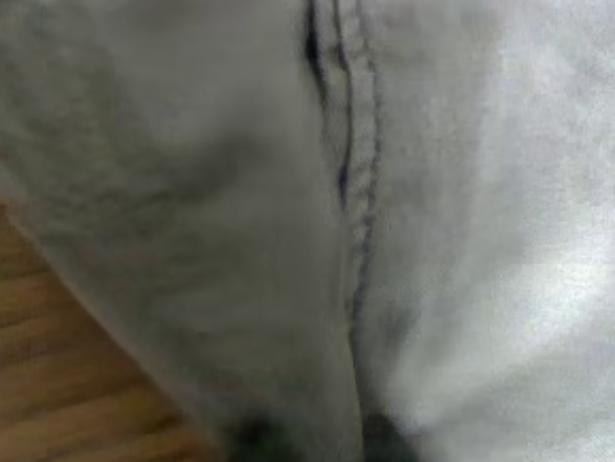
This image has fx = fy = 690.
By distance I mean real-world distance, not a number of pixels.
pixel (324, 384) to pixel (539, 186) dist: 4.9 cm.
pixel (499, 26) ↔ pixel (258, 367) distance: 6.6 cm.
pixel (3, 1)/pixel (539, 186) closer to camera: Pixel (3, 1).
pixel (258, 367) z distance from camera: 10.0 cm.
